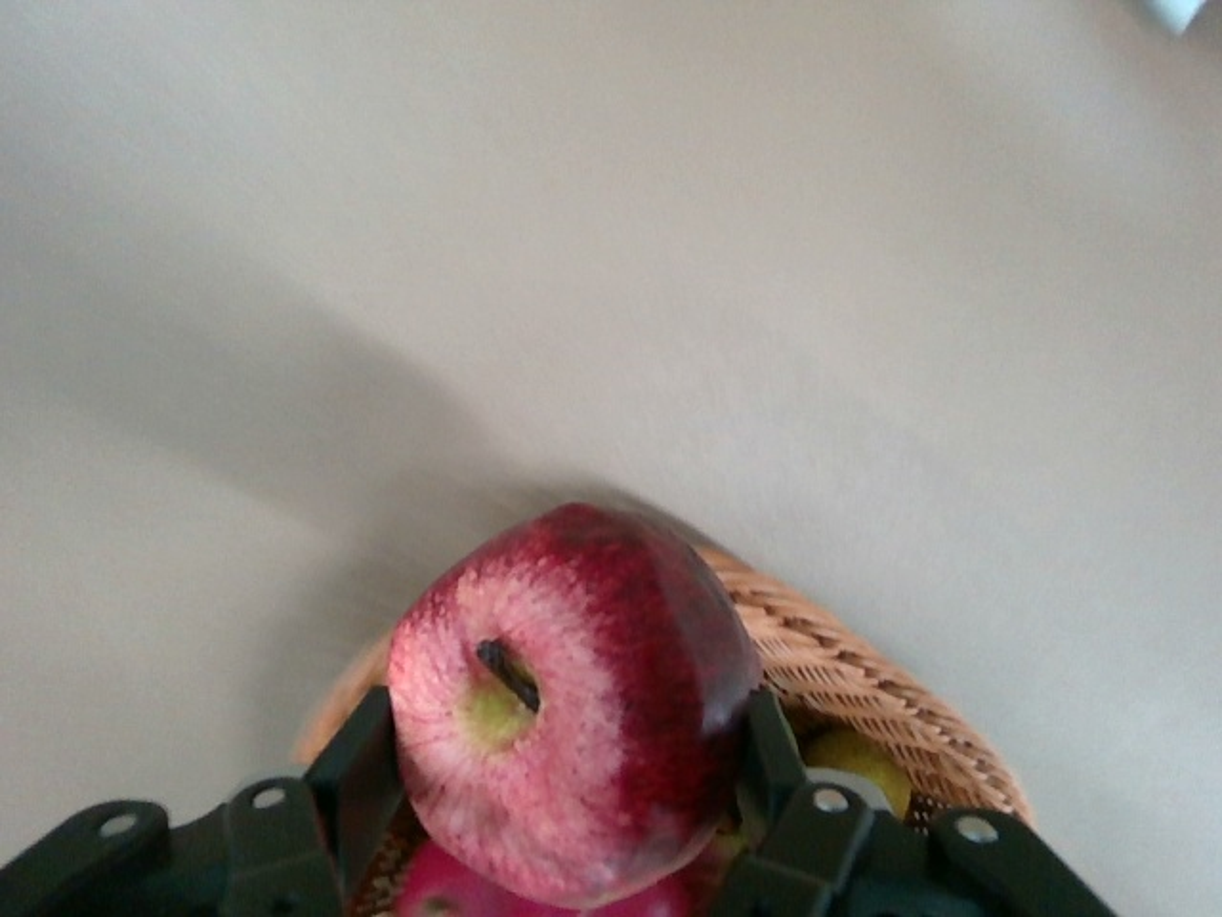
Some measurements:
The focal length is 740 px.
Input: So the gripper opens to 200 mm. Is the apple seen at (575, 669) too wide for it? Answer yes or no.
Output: No
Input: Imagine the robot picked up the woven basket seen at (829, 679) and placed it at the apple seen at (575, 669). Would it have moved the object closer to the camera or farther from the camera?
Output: closer
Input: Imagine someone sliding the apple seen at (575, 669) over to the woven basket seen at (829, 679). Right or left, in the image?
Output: right
